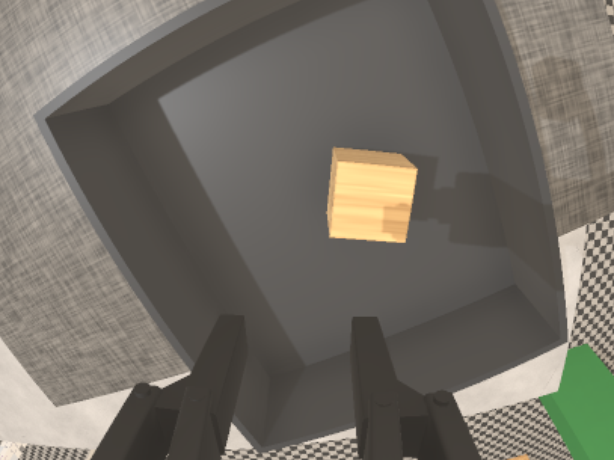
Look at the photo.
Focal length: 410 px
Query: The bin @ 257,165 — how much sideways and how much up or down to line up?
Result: left 4.0 cm, then up 1.9 cm
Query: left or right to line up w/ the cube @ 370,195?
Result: right
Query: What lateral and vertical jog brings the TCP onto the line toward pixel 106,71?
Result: left 10.8 cm, then up 9.4 cm
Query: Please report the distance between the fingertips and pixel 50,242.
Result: 30.5 cm
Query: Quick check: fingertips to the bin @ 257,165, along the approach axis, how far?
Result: 18.4 cm
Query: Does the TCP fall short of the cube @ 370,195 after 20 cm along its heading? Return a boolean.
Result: false
